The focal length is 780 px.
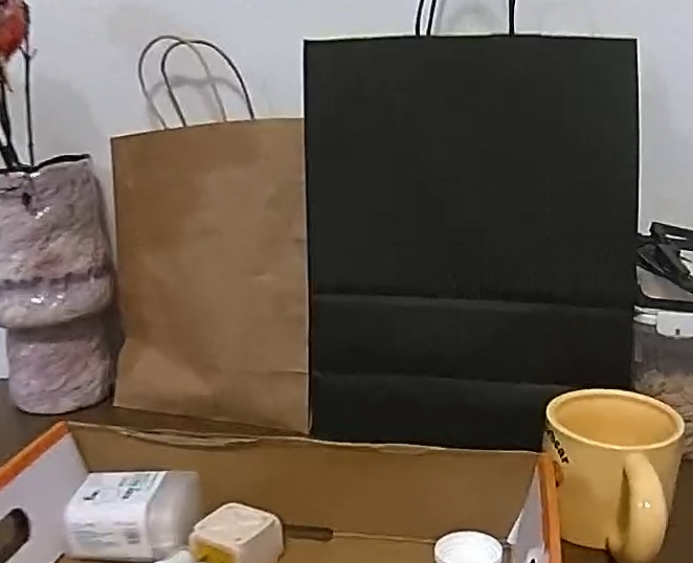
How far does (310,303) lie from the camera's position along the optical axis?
2.052 feet

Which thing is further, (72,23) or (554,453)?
(72,23)

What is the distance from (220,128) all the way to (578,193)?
1.015 feet

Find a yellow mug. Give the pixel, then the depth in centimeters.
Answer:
[611, 469], 45.0 centimeters

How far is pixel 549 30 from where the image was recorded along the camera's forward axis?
2.069 ft

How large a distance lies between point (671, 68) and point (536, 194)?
0.193 meters

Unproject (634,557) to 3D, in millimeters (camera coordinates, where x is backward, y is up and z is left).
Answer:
(-417, -157, -173)

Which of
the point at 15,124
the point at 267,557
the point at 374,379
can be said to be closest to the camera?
the point at 267,557

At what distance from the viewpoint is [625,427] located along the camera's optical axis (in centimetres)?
52.1

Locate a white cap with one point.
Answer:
[467,554]

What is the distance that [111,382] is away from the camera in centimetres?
76.1

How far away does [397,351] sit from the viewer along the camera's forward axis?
611mm

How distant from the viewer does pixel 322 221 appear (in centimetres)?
60.9

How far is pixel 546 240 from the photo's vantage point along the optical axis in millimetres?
563

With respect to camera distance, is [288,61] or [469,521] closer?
[469,521]

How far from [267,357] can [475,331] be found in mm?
187

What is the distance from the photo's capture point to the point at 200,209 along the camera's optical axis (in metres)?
0.682

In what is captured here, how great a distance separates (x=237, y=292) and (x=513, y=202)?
0.254 m

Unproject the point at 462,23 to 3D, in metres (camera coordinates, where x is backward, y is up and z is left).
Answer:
(-0.647, 0.226, -0.101)
